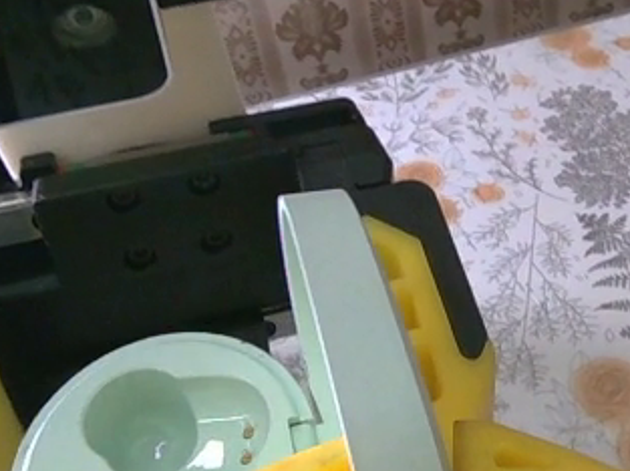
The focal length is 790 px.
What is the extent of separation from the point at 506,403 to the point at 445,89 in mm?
306

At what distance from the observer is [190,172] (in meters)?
0.161

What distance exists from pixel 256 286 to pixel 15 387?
0.169ft

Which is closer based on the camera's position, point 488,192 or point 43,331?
point 43,331

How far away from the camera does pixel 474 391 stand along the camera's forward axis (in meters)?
0.134

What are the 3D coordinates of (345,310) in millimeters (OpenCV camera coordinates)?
(3, 8, 81)

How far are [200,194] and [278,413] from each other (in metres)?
0.063

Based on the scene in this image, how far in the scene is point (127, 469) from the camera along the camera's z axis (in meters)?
0.112

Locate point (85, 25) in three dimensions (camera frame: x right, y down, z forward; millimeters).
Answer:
(-36, -33, 126)

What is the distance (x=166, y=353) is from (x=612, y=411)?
1.160 ft

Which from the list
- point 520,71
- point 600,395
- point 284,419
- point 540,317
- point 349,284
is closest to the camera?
point 349,284

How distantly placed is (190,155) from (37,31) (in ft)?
0.154

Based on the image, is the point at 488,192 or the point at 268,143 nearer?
the point at 268,143

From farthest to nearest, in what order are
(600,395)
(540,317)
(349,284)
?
1. (540,317)
2. (600,395)
3. (349,284)

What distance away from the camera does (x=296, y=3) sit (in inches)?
28.02

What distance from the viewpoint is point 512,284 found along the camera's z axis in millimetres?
488

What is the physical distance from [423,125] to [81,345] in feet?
1.574

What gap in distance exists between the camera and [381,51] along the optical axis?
76.0 cm

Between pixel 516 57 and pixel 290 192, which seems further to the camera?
pixel 516 57

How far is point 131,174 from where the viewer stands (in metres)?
0.162

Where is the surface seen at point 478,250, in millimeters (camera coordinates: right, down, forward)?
(108, 10, 515)

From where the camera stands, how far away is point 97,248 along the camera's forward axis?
0.165 meters

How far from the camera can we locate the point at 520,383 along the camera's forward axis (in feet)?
1.437
